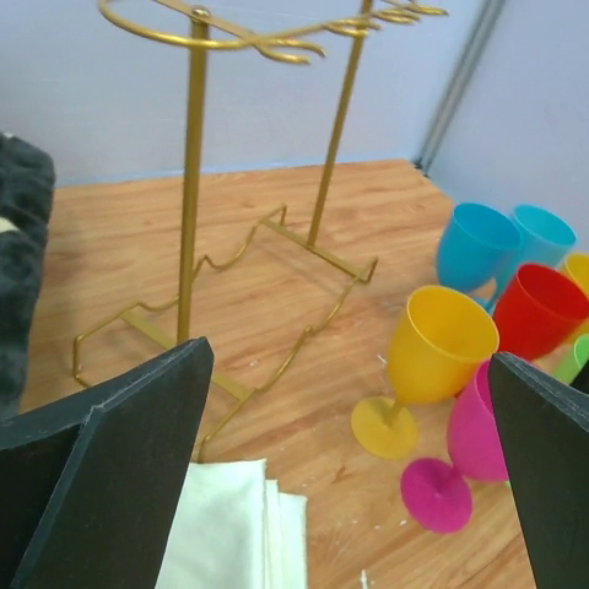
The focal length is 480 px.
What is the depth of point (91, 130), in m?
0.600
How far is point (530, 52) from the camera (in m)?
0.802
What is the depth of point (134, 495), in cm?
9.9
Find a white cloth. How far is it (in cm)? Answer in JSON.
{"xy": [238, 530], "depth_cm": 36.7}
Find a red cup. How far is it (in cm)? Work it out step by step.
Pixel: (541, 324)
Edge pixels: (503, 293), (567, 336)
Apparent size = √((567 − 503)² + (336 − 293)²) = 77 px
Real size ≈ 7.3 cm
Depth = focal length × real size / apparent size = 480 × 7.3 / 77 = 45.5 cm
